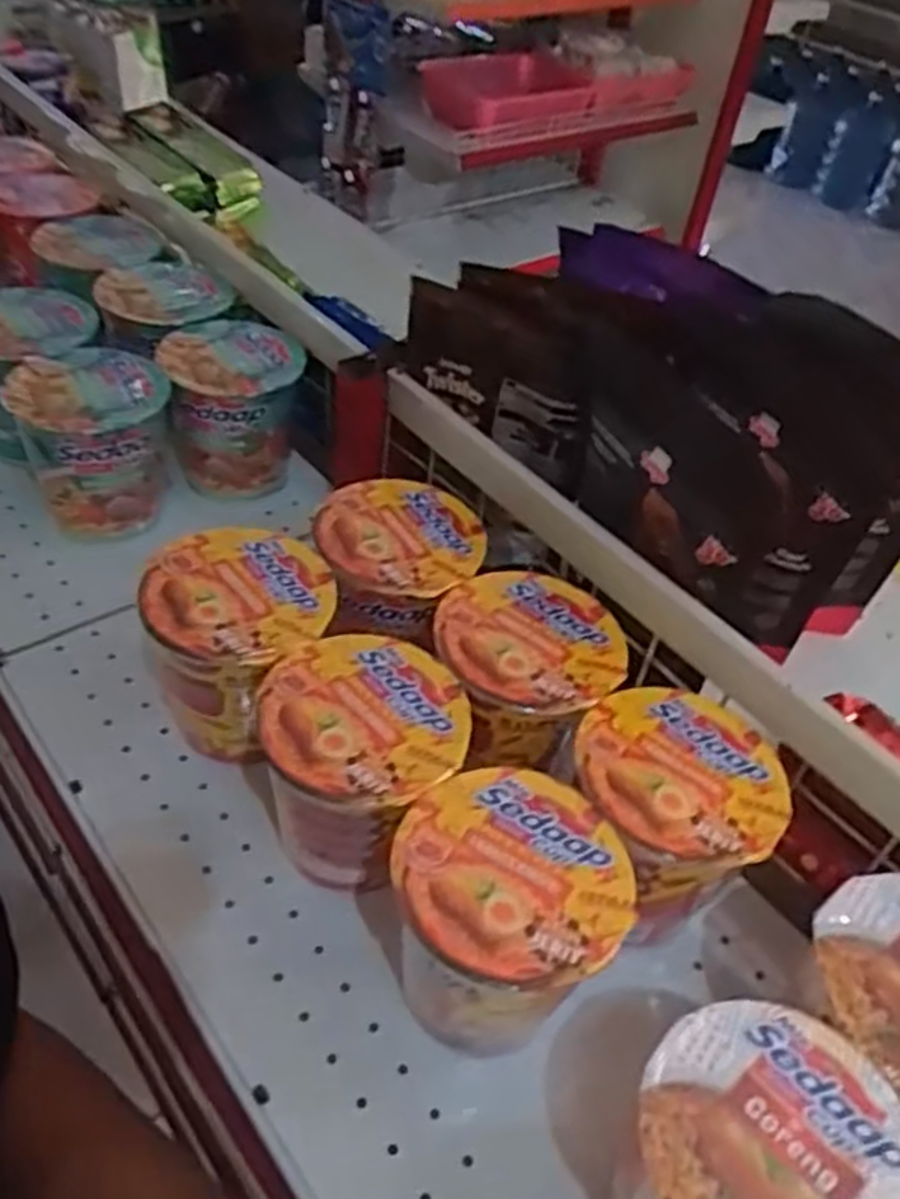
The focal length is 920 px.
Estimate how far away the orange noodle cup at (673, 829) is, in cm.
50.1
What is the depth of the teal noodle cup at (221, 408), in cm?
71.6
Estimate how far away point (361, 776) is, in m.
0.45
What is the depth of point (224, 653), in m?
0.50
